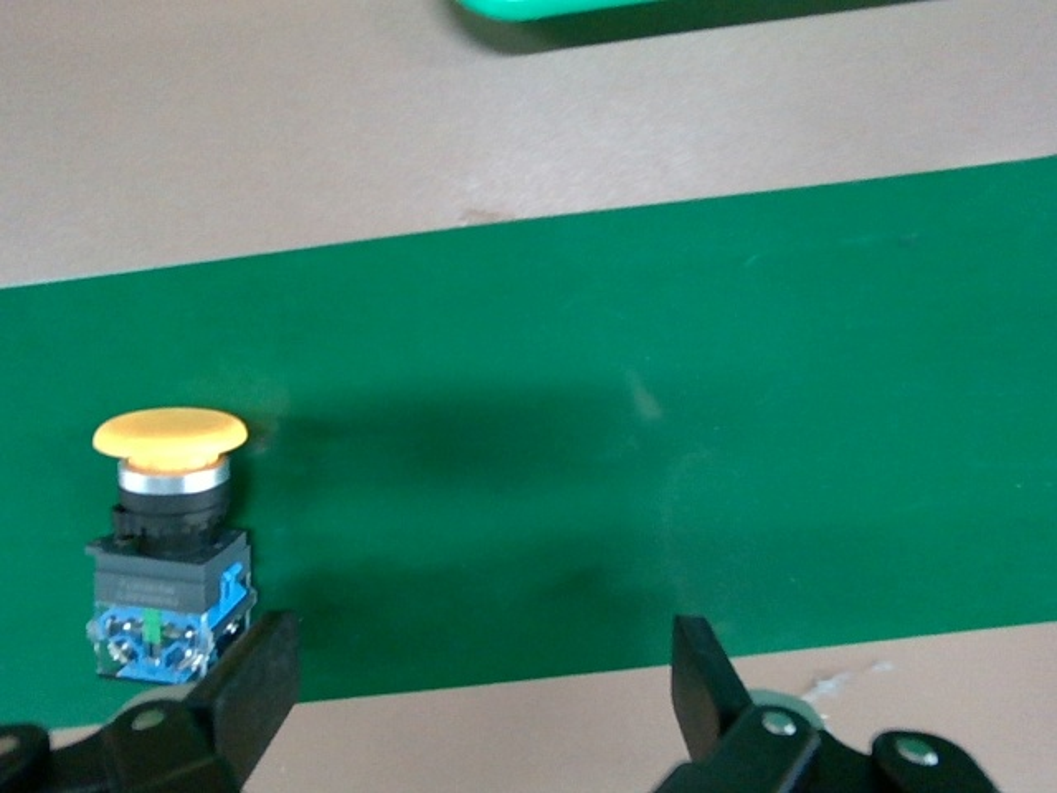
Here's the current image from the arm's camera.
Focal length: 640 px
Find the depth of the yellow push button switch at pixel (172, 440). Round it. 0.18 m.
